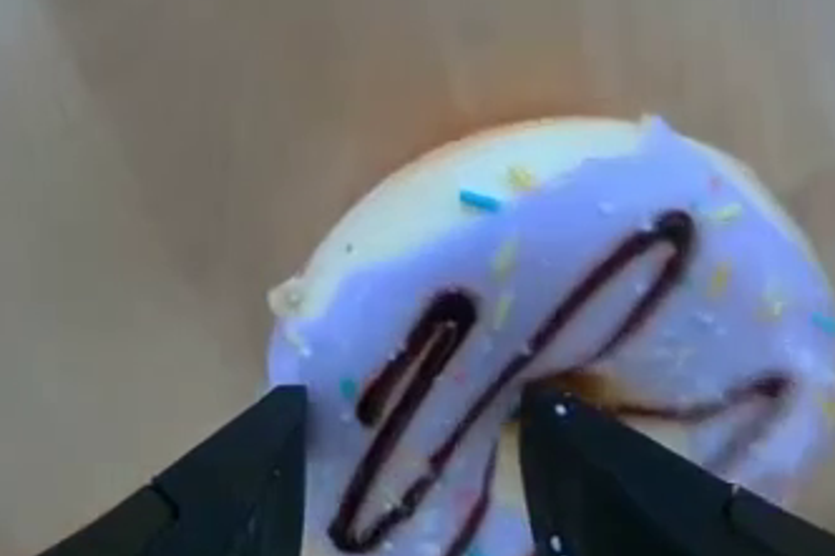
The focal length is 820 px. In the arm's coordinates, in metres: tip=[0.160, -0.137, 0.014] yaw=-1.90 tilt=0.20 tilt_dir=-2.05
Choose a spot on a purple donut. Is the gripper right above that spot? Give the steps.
Purple donut: pixel (567, 363)
Spot straight below the gripper: (421, 420)
Offset right in the picture ≈ 0.019 m
Offset up in the picture ≈ 0.007 m
Picture right, in the arm's axes = (cos(yaw), sin(yaw)) = (cos(-1.90), sin(-1.90)) = (-0.323, -0.946)
Picture up, in the arm's axes = (-sin(yaw), cos(yaw)) = (0.946, -0.323)
Move = offset right × picture right + offset up × picture up = 0.019 × (-0.323, -0.946) + 0.007 × (0.946, -0.323) = (0.000, -0.020) m
New position = tip + move = (0.160, -0.137) + (0.000, -0.020) = (0.160, -0.157) m
Distance to move = √(0.000² + (-0.020)²) = 0.02000 m
Lined up (within 0.02 m)? 0.02000 ≥ 0.02, so no
